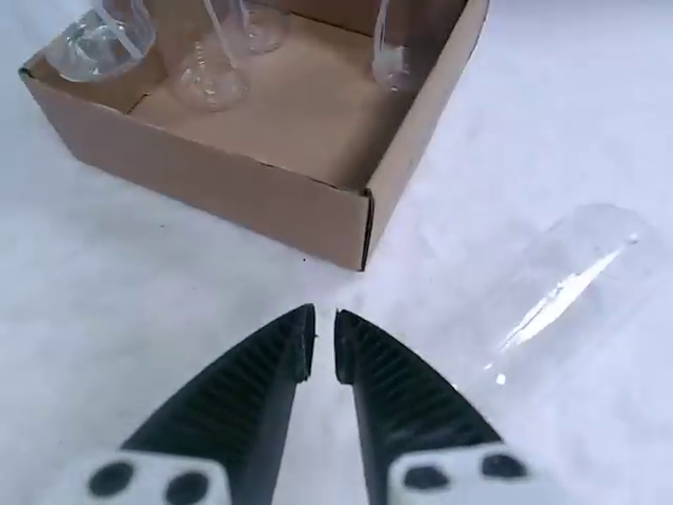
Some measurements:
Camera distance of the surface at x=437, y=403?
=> The surface at x=437, y=403 sits 95mm from the camera.
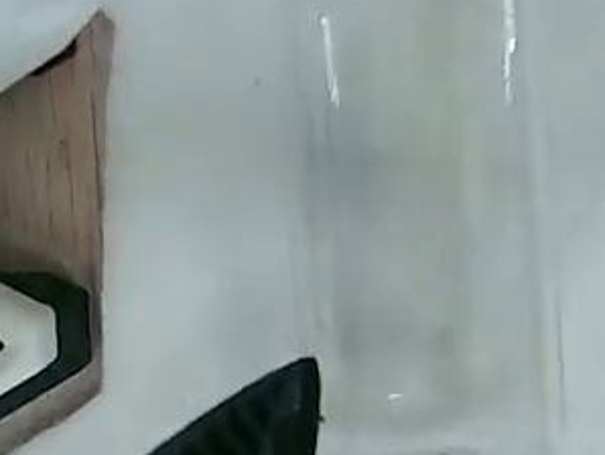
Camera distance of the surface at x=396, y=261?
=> The surface at x=396, y=261 sits 171mm from the camera.
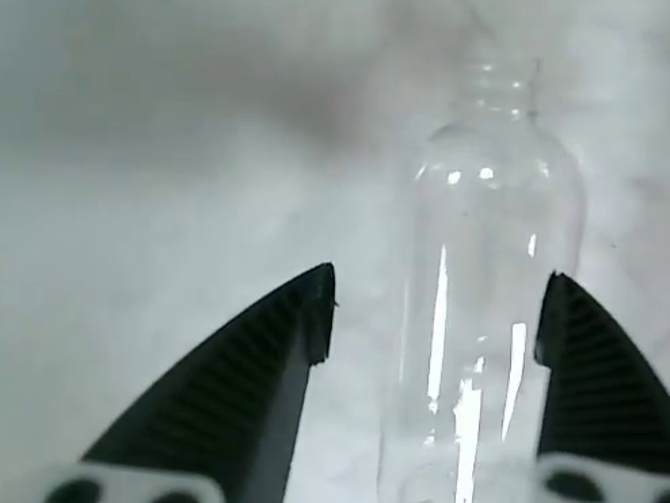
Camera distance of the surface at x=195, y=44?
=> The surface at x=195, y=44 sits 141mm from the camera.
